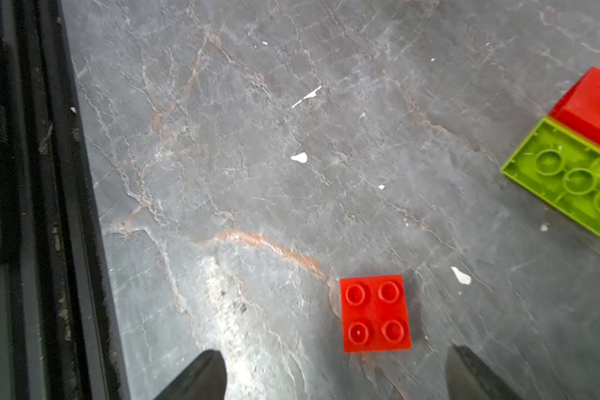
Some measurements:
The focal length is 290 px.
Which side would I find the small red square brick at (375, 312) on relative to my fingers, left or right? right
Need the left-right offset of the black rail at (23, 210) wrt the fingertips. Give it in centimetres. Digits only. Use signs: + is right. -21.0
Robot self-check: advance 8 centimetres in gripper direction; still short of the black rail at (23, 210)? yes
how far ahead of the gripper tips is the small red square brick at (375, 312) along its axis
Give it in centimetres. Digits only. 3.8
